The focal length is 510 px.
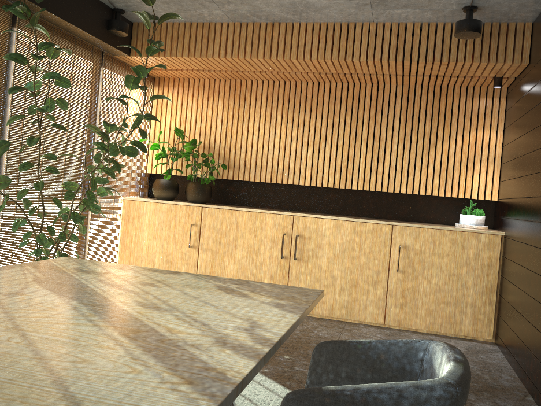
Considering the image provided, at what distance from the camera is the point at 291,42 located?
19.5 ft

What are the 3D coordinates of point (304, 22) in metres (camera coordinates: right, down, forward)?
(0.39, -2.09, 5.90)

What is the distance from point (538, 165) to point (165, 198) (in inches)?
182

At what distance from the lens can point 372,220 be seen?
6.20 m

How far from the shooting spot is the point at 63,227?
5558 millimetres

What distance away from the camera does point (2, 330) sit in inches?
70.9

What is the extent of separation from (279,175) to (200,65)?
5.95 feet

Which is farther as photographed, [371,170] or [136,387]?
[371,170]

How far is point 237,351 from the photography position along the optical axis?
178 centimetres

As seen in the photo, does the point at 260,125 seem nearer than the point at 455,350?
No

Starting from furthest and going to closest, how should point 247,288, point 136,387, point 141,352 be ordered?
1. point 247,288
2. point 141,352
3. point 136,387

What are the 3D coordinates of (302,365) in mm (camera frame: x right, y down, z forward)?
(278, 1431, 4545)

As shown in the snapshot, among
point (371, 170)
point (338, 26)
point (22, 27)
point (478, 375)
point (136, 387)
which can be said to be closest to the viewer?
point (136, 387)

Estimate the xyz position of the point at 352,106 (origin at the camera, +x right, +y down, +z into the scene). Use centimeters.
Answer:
(113, -134, 708)

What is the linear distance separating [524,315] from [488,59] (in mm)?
2689

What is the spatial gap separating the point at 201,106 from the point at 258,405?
4823 mm

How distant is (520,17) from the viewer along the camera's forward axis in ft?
17.1

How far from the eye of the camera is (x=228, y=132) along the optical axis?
732 cm

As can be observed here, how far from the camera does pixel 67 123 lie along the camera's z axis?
5793 mm

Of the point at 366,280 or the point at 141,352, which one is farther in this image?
the point at 366,280

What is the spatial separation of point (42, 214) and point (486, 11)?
15.9 ft

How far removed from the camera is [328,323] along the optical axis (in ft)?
20.2

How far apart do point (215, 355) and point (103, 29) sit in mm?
5156
